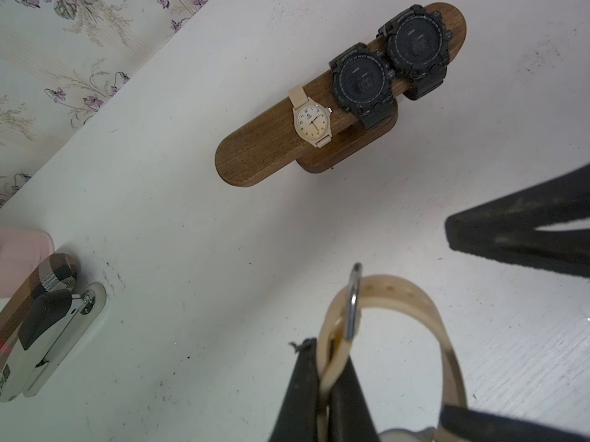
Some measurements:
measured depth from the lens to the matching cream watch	10 inches
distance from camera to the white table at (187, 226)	14 inches
